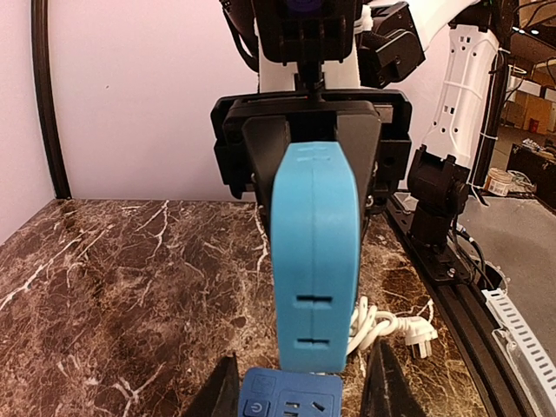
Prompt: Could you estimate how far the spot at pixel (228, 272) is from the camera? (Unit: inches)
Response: 15.0 inches

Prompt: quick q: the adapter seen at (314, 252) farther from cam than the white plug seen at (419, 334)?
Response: Nope

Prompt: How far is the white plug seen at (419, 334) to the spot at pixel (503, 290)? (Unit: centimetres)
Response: 20.7 centimetres

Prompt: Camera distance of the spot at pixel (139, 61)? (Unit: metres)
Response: 0.507 metres

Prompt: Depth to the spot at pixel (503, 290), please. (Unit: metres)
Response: 0.330 metres

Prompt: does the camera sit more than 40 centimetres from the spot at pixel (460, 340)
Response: Nope

